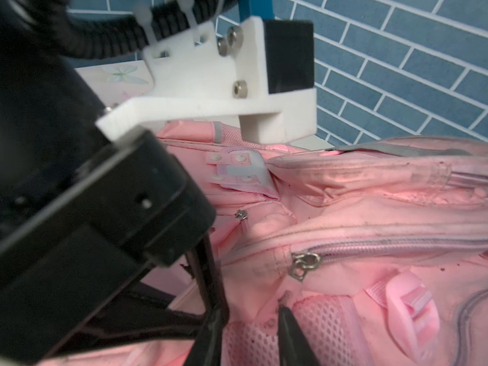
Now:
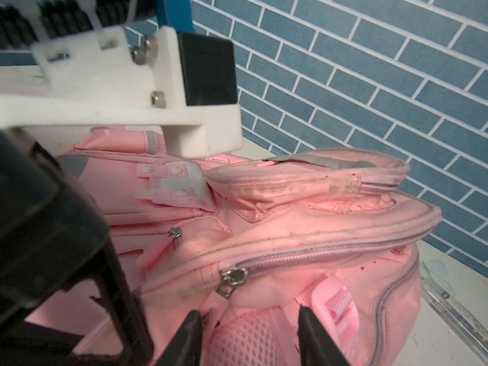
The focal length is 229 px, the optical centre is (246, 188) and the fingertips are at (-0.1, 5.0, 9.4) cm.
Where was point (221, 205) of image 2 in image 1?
[283, 192]
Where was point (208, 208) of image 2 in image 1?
[271, 194]
